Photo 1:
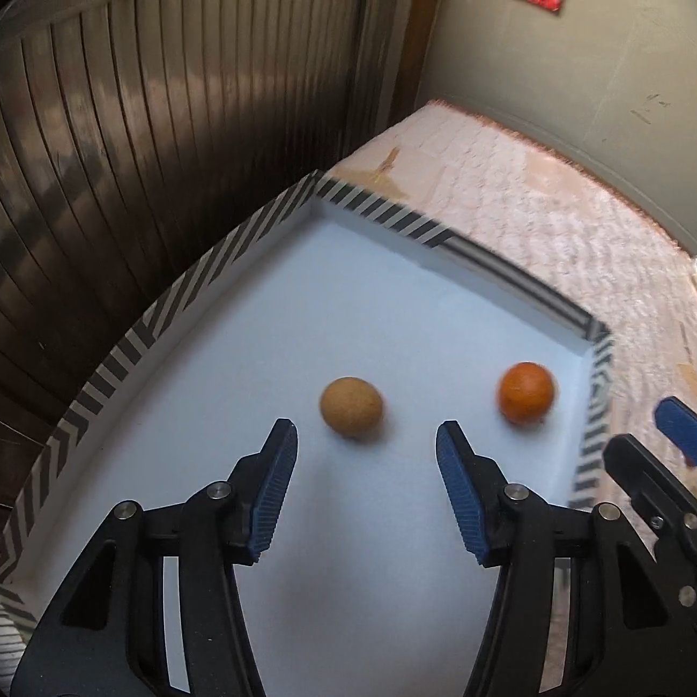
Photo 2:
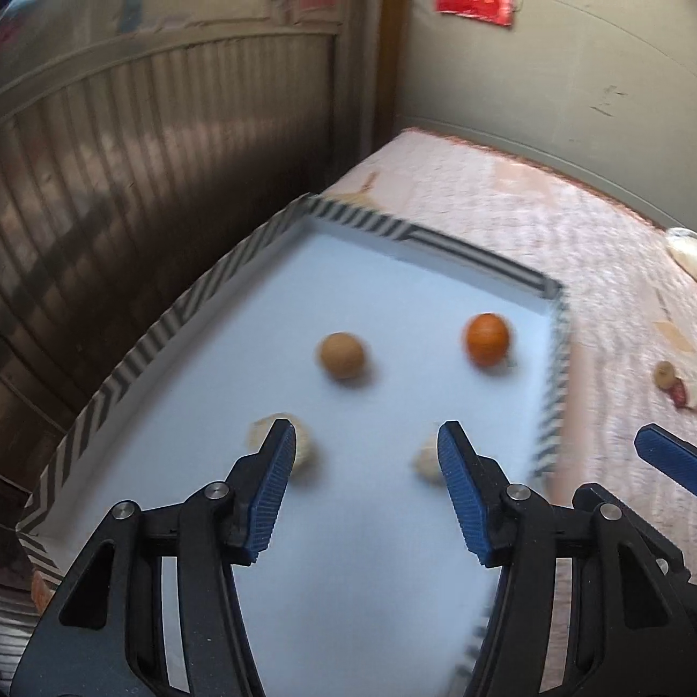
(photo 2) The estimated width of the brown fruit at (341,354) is 1.0in.
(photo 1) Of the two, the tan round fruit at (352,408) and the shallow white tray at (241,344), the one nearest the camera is the tan round fruit.
